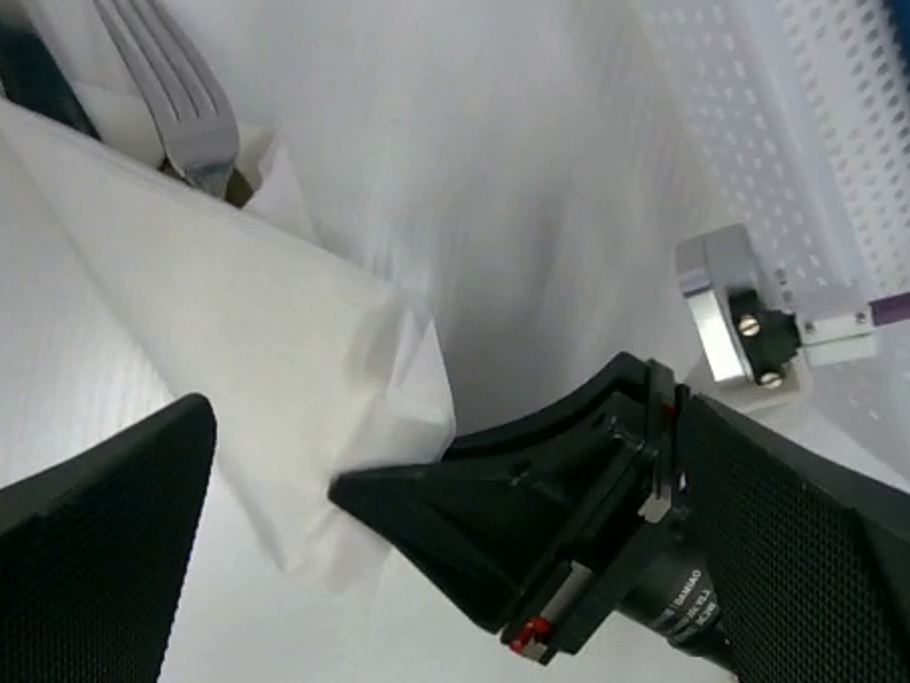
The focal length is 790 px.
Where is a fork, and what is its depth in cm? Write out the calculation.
Position in the image: (177, 91)
Edges: (145, 102), (210, 71)
Apparent span = sqrt((210 - 145)^2 + (102 - 71)^2) = 72 px
True span ≈ 2.4 cm
Distance = focal length * true span / apparent span = 790 * 2.4 / 72 = 26.3 cm
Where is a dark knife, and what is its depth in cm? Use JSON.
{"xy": [25, 37], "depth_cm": 24.5}
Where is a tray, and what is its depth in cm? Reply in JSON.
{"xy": [762, 99], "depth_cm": 27.1}
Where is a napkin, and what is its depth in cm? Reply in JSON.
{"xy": [252, 342], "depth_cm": 29.1}
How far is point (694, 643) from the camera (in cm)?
26.2
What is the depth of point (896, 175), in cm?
42.1
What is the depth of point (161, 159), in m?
0.268
